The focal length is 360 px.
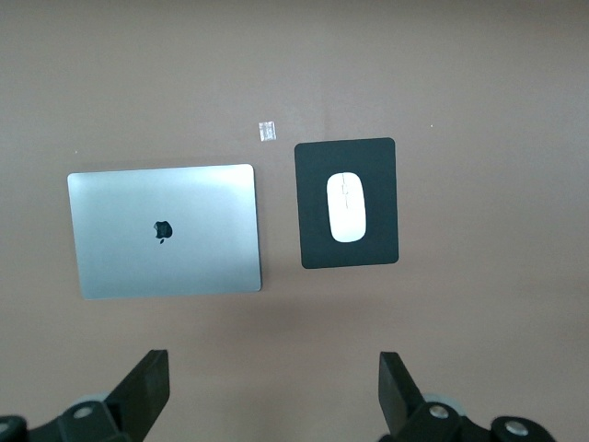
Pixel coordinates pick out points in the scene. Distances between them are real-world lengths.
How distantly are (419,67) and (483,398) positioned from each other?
0.576m

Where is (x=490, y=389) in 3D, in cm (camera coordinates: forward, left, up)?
(62.3, -34.0, -29.1)

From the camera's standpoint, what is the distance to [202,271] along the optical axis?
596 mm

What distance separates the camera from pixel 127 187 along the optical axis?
580 mm

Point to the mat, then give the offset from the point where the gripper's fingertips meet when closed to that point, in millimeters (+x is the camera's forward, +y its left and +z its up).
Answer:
(312,249), offset (433, -35, 22)

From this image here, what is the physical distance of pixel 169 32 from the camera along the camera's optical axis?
1.833 feet

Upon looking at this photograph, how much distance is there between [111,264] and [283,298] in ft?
0.968

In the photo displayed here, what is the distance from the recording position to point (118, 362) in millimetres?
621

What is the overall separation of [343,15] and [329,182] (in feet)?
0.860

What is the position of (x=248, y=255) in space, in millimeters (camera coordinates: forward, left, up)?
(592, 80, -51)

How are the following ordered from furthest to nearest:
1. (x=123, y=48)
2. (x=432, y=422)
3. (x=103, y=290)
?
(x=103, y=290) > (x=123, y=48) > (x=432, y=422)

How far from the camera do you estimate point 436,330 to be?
0.612 m

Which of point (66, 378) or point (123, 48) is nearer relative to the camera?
point (123, 48)

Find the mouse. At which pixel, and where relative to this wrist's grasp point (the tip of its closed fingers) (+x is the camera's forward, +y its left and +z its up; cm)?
[347,206], offset (40.9, -9.1, 9.2)

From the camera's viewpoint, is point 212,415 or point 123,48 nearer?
point 123,48

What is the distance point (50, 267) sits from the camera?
0.603 m

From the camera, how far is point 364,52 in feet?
1.842

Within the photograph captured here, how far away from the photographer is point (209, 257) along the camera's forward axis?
0.593 m

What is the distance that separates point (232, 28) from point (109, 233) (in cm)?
38.7

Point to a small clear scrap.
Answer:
[267,130]
